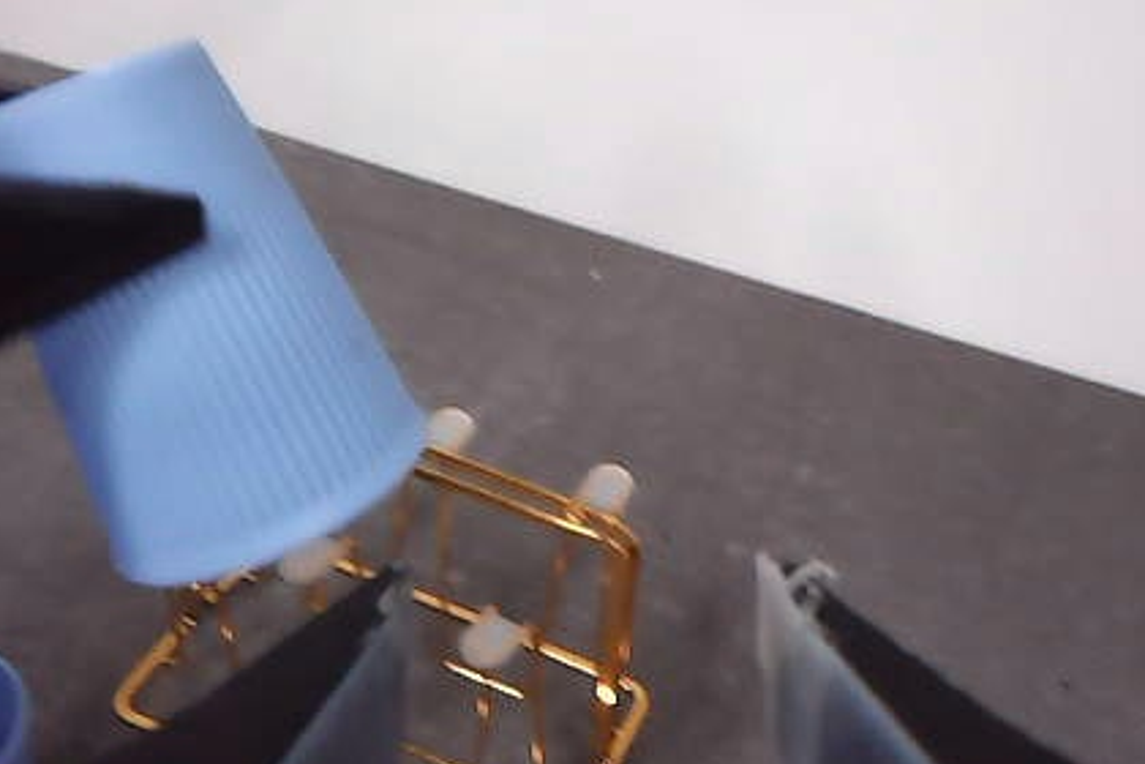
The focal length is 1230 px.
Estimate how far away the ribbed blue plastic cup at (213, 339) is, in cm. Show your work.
True size: about 10.0 cm
Opposite edges: (111, 67), (291, 547)
Apparent size = sqrt((291 - 111)^2 + (547 - 67)^2) = 513 px
Depth = focal length * true size / apparent size = 1230 * 10.0 / 513 = 24.0 cm
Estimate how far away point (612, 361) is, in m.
0.817
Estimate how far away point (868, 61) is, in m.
0.793
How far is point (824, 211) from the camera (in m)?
0.866
